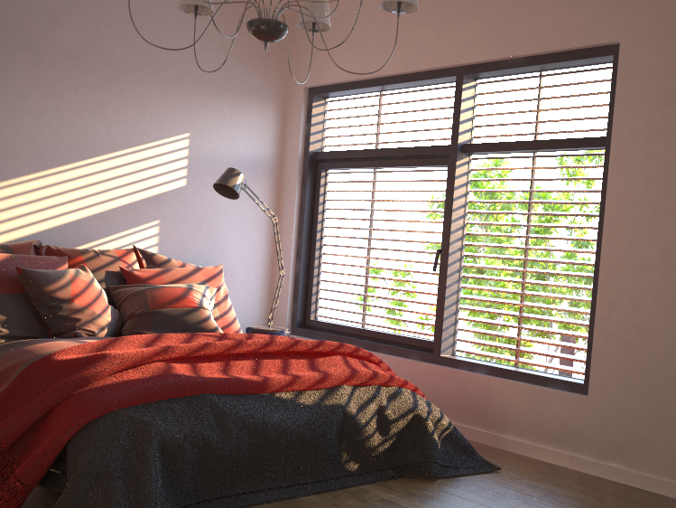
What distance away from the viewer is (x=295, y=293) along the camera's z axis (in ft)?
20.7

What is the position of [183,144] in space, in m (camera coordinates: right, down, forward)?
(-1.11, -0.79, 5.80)

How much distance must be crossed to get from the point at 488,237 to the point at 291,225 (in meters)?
1.79

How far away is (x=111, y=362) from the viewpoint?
330 cm

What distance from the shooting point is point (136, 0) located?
5490mm

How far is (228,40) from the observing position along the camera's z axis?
601cm

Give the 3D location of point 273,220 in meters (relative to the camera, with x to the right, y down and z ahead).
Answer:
(-0.47, -0.25, 5.84)

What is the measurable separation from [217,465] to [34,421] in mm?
736

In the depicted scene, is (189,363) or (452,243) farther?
(452,243)

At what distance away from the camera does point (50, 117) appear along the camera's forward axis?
5129 mm

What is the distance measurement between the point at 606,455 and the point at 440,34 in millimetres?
2819

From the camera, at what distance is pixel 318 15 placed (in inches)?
146

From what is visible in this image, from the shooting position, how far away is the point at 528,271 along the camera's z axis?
16.0 ft

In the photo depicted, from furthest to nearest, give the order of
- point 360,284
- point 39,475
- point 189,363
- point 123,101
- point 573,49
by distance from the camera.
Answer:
point 360,284 > point 123,101 > point 573,49 > point 189,363 > point 39,475

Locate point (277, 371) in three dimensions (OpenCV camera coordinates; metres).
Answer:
(-0.29, 0.57, 3.82)

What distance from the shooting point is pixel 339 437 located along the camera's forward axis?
3.77 meters

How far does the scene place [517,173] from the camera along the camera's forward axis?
4.99 m

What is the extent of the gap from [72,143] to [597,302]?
3404mm

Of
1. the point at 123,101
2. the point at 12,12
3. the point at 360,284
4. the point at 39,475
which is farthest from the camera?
the point at 360,284

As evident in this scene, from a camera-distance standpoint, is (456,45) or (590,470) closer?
(590,470)

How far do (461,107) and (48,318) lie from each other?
9.29 ft

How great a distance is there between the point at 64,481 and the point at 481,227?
3.04 meters
